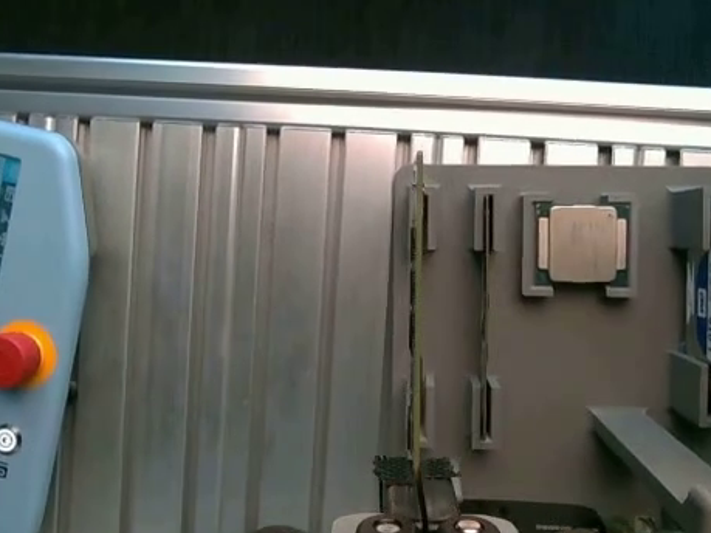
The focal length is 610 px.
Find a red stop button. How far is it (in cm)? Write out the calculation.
Location: (10, 357)
Endpoints: (8, 332), (8, 389)
Span in the image = 389 - 332 = 57 px
Physical span ≈ 3.0 cm
Distance = focal length * physical span / span in the image = 610 * 3.0 / 57 = 32.1 cm
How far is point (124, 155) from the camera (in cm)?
37.4
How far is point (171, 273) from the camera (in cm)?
37.3
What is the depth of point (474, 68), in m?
1.21
